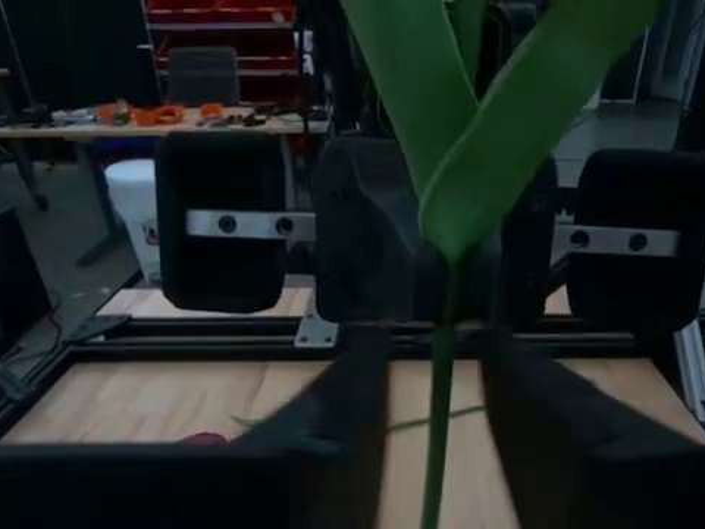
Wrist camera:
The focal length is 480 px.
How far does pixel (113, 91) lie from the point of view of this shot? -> About 3.693 m.
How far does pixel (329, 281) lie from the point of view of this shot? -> About 0.153 m.
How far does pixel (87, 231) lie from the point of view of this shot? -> About 3.236 m.
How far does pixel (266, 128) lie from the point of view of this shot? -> About 2.399 m.
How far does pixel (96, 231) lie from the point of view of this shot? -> About 3.228 m.
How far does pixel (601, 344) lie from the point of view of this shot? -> About 0.558 m.
